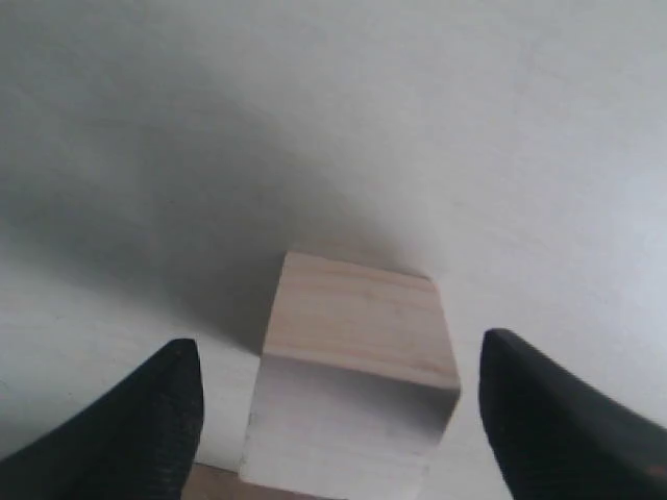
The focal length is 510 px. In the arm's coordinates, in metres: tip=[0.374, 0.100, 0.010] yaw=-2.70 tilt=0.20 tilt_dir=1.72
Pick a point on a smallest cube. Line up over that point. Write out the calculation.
Smallest cube: pixel (360, 318)
Where the gripper would land: (338, 374)
Error right in the image ≈ 0.004 m
Error up in the image ≈ 0.014 m
Image right, in the arm's axes = (cos(yaw), sin(yaw)) = (cos(-2.70), sin(-2.70)) = (-0.904, -0.427)
Image up, in the arm's axes = (-sin(yaw), cos(yaw)) = (0.427, -0.904)
Move = error right × image right + error up × image up = 0.004 × (-0.904, -0.427) + 0.014 × (0.427, -0.904) = (0.002, -0.014) m
Target = tip + move = (0.374, 0.100) + (0.002, -0.014) = (0.376, 0.086) m
Distance to move = √(0.002² + (-0.014)²) = 0.014 m
Lined up to begin with (within 0.02 m)? 0.014 < 0.02, so yes
